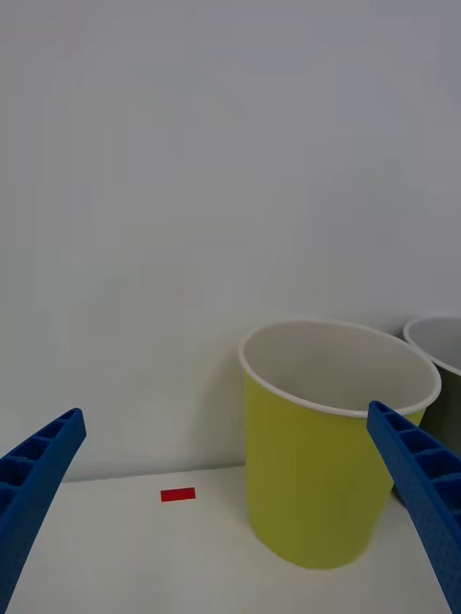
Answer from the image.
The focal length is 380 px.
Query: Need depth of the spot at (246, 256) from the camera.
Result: 45.5 cm
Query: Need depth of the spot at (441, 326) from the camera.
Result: 53.5 cm
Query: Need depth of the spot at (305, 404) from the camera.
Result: 32.1 cm
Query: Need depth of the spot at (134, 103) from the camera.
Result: 38.2 cm
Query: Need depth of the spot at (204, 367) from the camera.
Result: 49.7 cm
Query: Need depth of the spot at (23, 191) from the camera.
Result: 39.2 cm
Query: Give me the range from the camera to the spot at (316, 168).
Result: 43.4 cm
